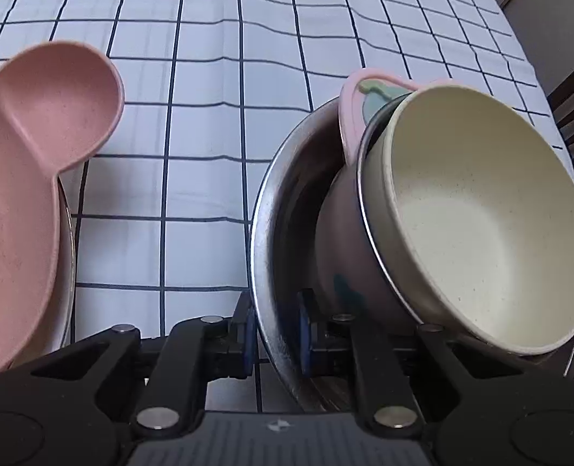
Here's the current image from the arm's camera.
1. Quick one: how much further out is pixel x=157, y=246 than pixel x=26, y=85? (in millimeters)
46
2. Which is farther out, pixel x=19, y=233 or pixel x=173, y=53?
pixel x=173, y=53
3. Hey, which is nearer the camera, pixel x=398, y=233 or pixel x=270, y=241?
pixel x=398, y=233
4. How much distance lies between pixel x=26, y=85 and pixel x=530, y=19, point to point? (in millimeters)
1308
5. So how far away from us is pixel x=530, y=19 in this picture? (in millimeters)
945
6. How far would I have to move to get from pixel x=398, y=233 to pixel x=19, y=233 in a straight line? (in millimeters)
162
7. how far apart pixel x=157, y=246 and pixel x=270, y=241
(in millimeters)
93
